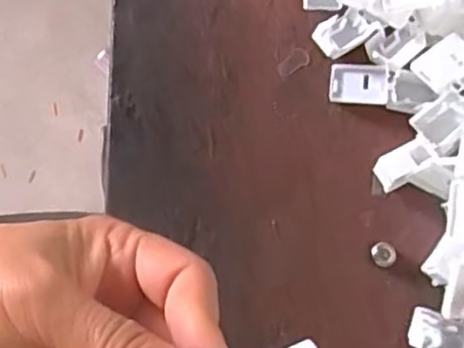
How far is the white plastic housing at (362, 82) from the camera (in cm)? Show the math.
Edges: (329, 85), (388, 85)
Actual size ≈ 2.9 cm
Size in pixels = 388 - 329 = 59 px
Focal length ≈ 650 px
Distance from the camera = focal length × actual size / size in pixels = 650 × 2.9 / 59 = 31.9 cm
